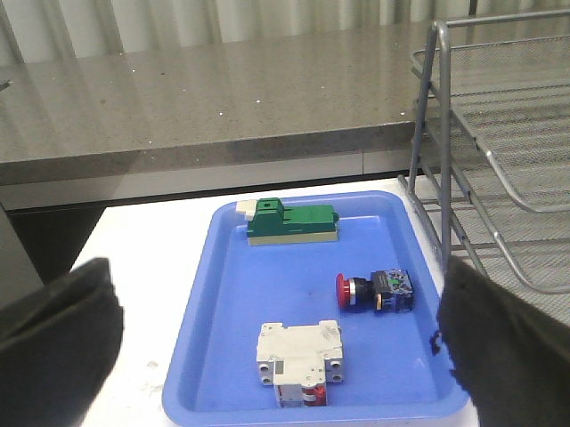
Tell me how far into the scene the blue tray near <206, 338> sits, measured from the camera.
Looks like 17.7 inches.
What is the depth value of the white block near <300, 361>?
Close to 14.9 inches.
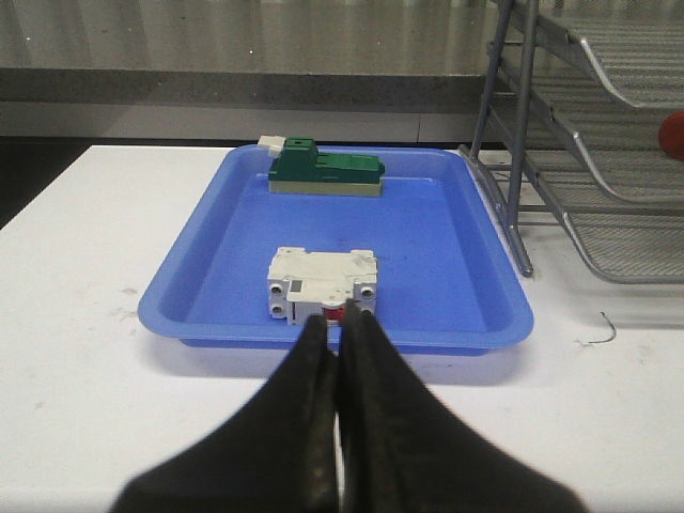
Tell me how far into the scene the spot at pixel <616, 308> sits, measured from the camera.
Looks like 15.8 inches.
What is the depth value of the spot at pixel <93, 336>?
Close to 14.4 inches.
